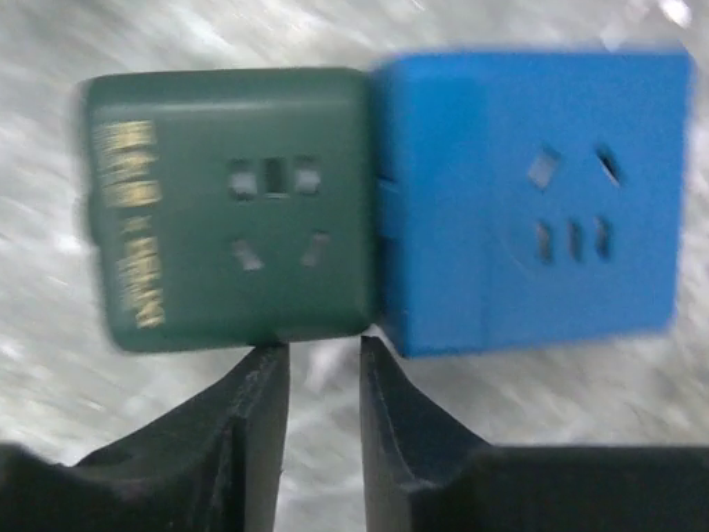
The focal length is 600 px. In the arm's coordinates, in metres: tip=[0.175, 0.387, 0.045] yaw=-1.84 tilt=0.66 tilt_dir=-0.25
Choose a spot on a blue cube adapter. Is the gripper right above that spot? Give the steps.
Blue cube adapter: at (531, 138)
Spot straight below the gripper: (329, 308)
Error right in the image ~ 0.040 m
Error up in the image ~ 0.049 m
Image right, in the arm's axes = (cos(yaw), sin(yaw)) = (cos(-1.84), sin(-1.84)) = (-0.266, -0.964)
Image up, in the arm's axes = (-sin(yaw), cos(yaw)) = (0.964, -0.266)
Move = error right * image right + error up * image up = 0.040 * (-0.266, -0.964) + 0.049 * (0.964, -0.266) = (0.037, -0.052) m
New position = tip + move = (0.175, 0.387) + (0.037, -0.052) = (0.212, 0.335) m
Length of the move = sqrt(0.037**2 + (-0.052)**2) = 0.064 m
Lined up (within 0.02 m)? 0.064 >= 0.02, so no
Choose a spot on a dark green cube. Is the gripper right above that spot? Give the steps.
Dark green cube: at (230, 170)
Spot straight below the gripper: (329, 308)
Error right in the image ~ -0.014 m
Error up in the image ~ 0.044 m
Image right, in the arm's axes = (cos(yaw), sin(yaw)) = (cos(-1.84), sin(-1.84)) = (-0.266, -0.964)
Image up, in the arm's axes = (-sin(yaw), cos(yaw)) = (0.964, -0.266)
Move = error right * image right + error up * image up = -0.014 * (-0.266, -0.964) + 0.044 * (0.964, -0.266) = (0.046, 0.002) m
New position = tip + move = (0.175, 0.387) + (0.046, 0.002) = (0.221, 0.389) m
Length of the move = sqrt(0.046**2 + 0.002**2) = 0.046 m
Lined up (within 0.02 m)? 0.046 >= 0.02, so no
